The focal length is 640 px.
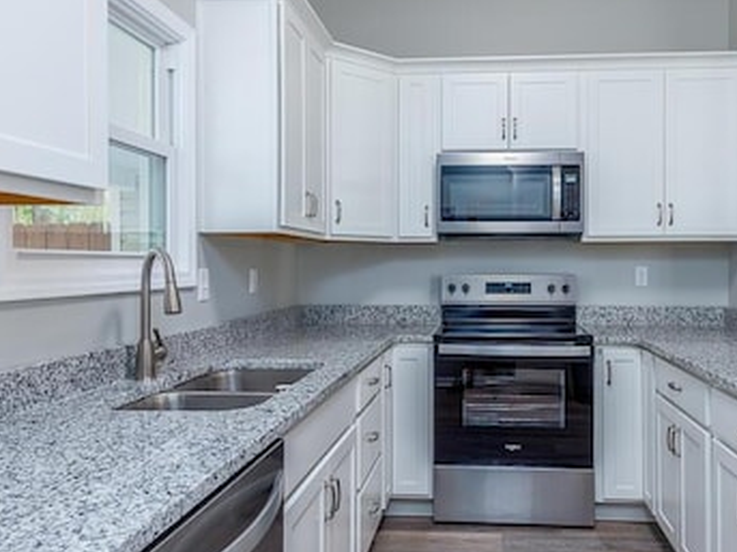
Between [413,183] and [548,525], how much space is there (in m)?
1.77

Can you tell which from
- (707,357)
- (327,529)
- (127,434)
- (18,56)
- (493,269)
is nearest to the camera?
(18,56)

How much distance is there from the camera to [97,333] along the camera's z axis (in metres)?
1.91

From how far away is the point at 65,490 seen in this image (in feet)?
3.39

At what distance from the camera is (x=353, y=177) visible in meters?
3.15

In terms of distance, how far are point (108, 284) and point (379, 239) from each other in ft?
5.13

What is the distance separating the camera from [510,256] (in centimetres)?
346

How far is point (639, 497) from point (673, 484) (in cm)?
44

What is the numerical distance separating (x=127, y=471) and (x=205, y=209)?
1469 millimetres

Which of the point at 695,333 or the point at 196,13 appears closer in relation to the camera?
the point at 196,13

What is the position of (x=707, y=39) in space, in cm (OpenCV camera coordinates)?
(182, -127, 322)

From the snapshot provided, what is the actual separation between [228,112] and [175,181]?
0.32 meters

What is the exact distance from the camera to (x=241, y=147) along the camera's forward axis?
2.44 meters

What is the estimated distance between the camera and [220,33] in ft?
7.98

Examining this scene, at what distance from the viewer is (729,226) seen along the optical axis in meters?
2.97

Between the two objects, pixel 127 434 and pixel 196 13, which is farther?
pixel 196 13

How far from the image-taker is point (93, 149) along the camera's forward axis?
4.29ft

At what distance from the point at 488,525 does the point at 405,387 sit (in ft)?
2.44

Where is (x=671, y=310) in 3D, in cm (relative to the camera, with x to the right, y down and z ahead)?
(163, 18, 327)

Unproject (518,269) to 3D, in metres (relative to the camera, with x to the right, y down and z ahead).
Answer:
(0.83, -0.04, 3.44)

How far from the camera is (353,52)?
3121 mm

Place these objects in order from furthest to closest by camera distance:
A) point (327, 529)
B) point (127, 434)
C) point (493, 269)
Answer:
point (493, 269) > point (327, 529) > point (127, 434)

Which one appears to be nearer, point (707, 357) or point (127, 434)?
point (127, 434)
